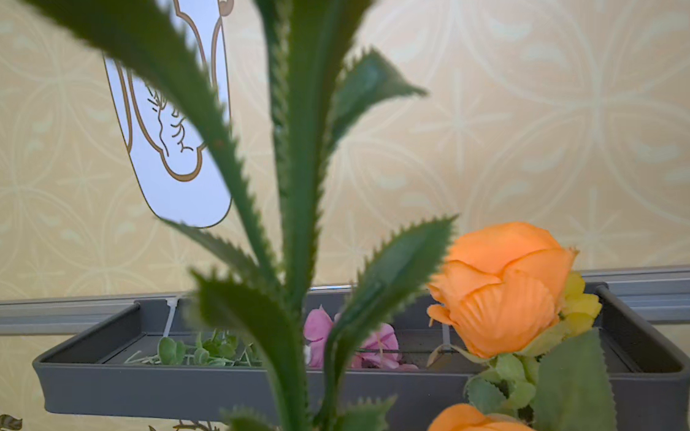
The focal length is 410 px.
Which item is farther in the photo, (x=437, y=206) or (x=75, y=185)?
(x=75, y=185)

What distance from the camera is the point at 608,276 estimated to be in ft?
1.095

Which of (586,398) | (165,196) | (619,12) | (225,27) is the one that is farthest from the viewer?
(165,196)

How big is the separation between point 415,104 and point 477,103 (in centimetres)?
4.6

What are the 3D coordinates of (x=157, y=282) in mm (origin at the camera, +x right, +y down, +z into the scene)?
(-201, 68, 418)

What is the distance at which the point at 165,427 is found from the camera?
0.444m

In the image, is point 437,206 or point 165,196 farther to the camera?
point 165,196

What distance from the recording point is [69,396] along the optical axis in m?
0.257

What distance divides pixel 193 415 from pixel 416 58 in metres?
0.293

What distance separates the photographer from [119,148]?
0.401 metres

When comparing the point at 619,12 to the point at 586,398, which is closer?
the point at 586,398

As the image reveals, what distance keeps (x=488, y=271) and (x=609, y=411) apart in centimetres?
6.9

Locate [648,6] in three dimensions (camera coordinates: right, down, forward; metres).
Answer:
(0.198, -0.127, 0.316)

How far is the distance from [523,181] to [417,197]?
0.079 metres

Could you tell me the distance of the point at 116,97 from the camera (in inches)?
15.43

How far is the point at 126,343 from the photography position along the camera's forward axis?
35.6cm

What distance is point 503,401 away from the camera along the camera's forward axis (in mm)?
189

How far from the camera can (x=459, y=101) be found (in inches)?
13.59

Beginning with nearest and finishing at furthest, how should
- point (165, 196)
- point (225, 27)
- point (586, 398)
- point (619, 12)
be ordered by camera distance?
point (586, 398)
point (619, 12)
point (225, 27)
point (165, 196)

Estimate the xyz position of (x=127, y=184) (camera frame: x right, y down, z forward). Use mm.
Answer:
(-223, -28, 407)

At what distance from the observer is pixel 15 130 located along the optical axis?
1.371 ft

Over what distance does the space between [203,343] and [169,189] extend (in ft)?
0.540

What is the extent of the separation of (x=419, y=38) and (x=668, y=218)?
0.722ft
